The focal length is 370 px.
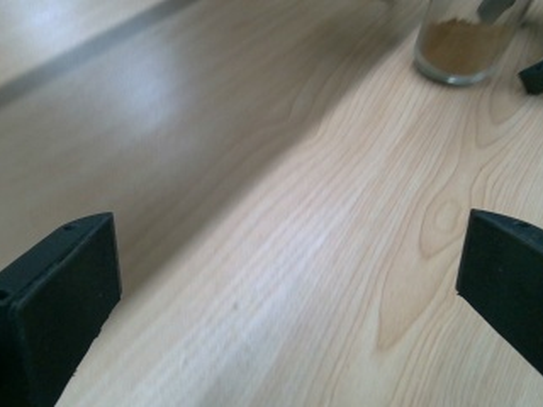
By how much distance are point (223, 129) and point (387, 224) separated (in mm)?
139

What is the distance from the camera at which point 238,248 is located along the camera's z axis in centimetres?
21.4

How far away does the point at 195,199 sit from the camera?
23.9 centimetres

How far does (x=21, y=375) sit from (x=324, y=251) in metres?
0.172

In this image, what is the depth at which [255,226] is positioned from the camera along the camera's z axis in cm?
22.4

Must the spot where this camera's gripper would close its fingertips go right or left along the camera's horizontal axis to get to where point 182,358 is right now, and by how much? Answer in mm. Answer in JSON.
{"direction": "left", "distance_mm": 46}

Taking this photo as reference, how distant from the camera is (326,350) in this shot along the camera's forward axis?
7.23 inches

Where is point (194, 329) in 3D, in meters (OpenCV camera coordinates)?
(-0.039, 0.064, 0.185)

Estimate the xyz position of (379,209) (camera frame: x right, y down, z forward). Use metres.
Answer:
(0.067, 0.004, 0.237)

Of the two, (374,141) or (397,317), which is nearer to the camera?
(397,317)

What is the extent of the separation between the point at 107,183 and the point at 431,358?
0.734ft

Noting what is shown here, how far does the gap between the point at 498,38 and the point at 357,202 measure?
183 millimetres

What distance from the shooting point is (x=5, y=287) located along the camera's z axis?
6.1cm

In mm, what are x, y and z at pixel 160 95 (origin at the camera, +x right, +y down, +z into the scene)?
(-95, -92, 309)

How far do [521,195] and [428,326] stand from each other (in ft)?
0.388

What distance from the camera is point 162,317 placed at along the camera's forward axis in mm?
188

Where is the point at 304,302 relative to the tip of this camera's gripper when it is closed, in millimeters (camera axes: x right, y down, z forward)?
(15, 45, 83)

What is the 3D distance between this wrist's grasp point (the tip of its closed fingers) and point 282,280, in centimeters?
9.6

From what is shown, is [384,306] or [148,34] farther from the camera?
[148,34]

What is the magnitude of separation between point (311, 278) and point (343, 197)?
63 millimetres

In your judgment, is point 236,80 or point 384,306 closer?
point 384,306

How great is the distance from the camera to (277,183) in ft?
0.806

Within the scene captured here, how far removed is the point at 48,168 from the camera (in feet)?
0.855

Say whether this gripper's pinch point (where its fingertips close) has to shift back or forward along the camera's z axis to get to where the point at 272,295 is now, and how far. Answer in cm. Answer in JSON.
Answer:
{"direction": "forward", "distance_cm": 8.4}

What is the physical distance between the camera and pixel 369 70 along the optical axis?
33.0 centimetres
